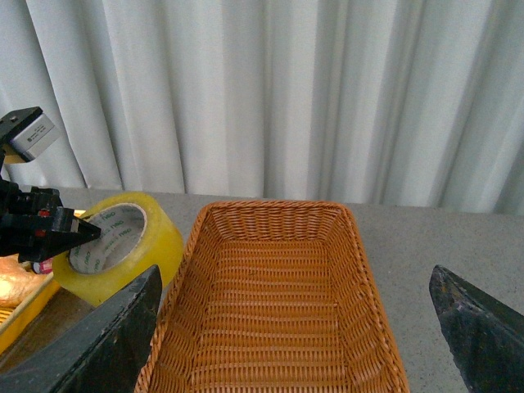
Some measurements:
Determine whether the tape seen at (160, 238) is within 0.3 meters of the end-effector fingertips. (Y/N)
Answer: Y
In the wrist-mounted camera's picture, how far above or below the tool's aim does the basket seen at (270, 295) appear (m)?
Answer: 0.268 meters down
How far must I push the gripper forward so the fingertips line up with the basket seen at (270, 295) (m)?
Answer: 0.248 meters
